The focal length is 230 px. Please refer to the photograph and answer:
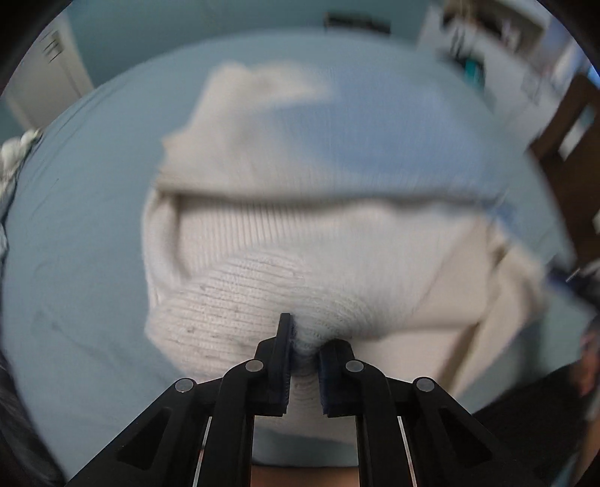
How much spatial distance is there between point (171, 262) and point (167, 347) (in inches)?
3.23

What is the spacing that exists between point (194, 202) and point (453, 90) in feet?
2.204

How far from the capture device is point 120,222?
9.26 inches

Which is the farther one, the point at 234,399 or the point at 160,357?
the point at 160,357

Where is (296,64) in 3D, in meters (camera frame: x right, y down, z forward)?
(-0.012, -0.387, 0.345)

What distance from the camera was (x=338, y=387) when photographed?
0.070 metres

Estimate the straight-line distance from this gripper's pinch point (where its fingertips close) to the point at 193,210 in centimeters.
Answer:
15.2

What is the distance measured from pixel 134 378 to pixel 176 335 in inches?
5.61

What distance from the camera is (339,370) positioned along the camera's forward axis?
77 millimetres

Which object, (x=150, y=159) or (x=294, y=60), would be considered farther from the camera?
(x=294, y=60)

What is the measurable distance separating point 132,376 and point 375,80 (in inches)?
23.84

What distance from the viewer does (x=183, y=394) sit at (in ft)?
0.199

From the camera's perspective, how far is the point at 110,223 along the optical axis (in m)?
0.234

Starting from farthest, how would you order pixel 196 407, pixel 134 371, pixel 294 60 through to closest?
pixel 294 60, pixel 134 371, pixel 196 407

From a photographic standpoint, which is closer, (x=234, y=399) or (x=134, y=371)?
(x=234, y=399)

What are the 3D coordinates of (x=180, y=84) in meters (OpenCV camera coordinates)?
(-0.254, -0.361, 0.333)

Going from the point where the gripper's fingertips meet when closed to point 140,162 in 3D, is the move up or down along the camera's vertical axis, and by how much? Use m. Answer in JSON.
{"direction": "up", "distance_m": 0.177}

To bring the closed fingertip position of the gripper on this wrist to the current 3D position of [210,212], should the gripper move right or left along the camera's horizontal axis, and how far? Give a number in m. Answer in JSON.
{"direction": "left", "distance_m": 0.086}

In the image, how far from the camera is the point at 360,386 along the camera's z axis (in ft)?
0.219

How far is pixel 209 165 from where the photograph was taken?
21.0cm

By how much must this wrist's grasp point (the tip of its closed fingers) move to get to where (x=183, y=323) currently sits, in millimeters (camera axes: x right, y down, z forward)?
(-77, 8, 1)

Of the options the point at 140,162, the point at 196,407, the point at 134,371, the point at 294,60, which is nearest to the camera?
the point at 196,407

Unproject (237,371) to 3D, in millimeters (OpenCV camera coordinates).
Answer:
(-23, 40, 73)

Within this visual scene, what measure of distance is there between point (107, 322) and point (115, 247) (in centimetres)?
9.4

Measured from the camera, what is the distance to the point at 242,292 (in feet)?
0.456

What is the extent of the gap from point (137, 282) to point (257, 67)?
43.5 cm

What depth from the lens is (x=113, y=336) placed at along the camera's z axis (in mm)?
192
